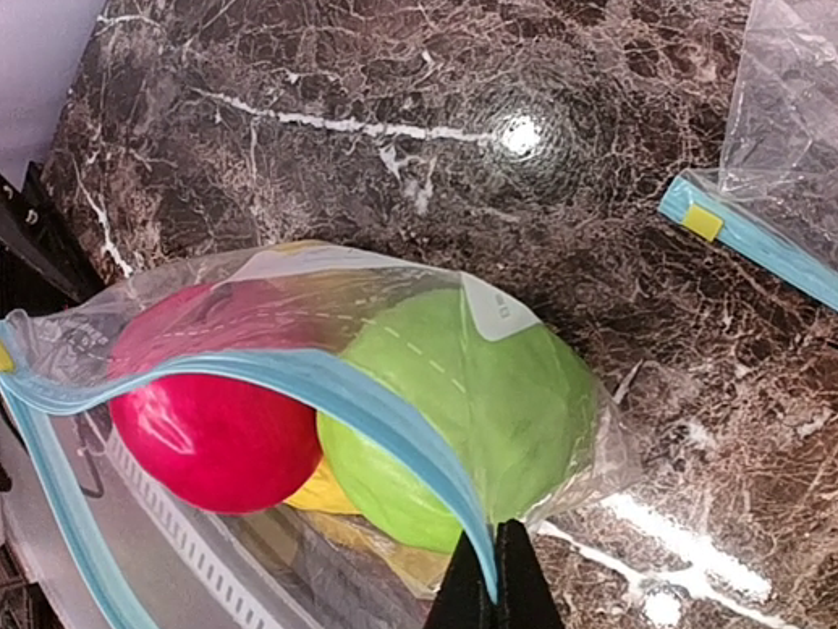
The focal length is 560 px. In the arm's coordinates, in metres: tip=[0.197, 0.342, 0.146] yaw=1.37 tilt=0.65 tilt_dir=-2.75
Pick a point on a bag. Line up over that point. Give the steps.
Bag: pixel (272, 432)
Going straight down, the gripper lands at: (625, 413)
Gap right in the image ≈ -0.083 m
Gap up in the image ≈ 0.007 m, ignoring height (the point only appears below the landing spot because of the viewpoint)
Image right, in the arm's axes = (cos(yaw), sin(yaw)) = (cos(1.37), sin(1.37)) = (0.199, 0.980)
Image up, in the arm's axes = (-sin(yaw), cos(yaw)) = (-0.980, 0.199)
Move = gap right × image right + gap up × image up = -0.083 × (0.199, 0.980) + 0.007 × (-0.980, 0.199) = (-0.023, -0.080) m
New position = tip + move = (0.197, 0.342) + (-0.023, -0.080) = (0.174, 0.262) m
Length of the move = √((-0.023)² + (-0.080)²) = 0.083 m
Lined up before the move (within 0.02 m)? 0.083 ≥ 0.02, so no
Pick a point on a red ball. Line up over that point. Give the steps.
Red ball: pixel (228, 443)
Going straight down, the gripper lands at: (625, 413)
Gap right in the image ≈ -0.091 m
Gap up in the image ≈ 0.003 m
Image right, in the arm's axes = (cos(yaw), sin(yaw)) = (cos(1.37), sin(1.37)) = (0.199, 0.980)
Image up, in the arm's axes = (-sin(yaw), cos(yaw)) = (-0.980, 0.199)
Move = gap right × image right + gap up × image up = -0.091 × (0.199, 0.980) + 0.003 × (-0.980, 0.199) = (-0.021, -0.089) m
New position = tip + move = (0.197, 0.342) + (-0.021, -0.089) = (0.176, 0.253) m
Length of the move = √((-0.021)² + (-0.089)²) = 0.091 m
Lined up before the move (within 0.02 m)? 0.091 ≥ 0.02, so no
